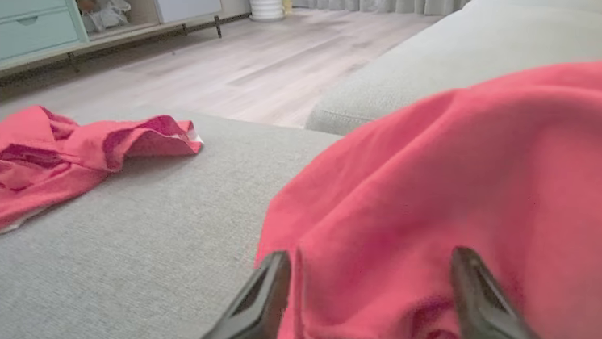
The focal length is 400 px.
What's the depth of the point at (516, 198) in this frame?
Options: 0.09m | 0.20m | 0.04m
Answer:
0.09m
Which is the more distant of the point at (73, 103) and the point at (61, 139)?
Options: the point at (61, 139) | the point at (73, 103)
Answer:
the point at (73, 103)
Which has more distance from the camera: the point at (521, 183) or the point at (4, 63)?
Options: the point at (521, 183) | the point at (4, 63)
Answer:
the point at (4, 63)
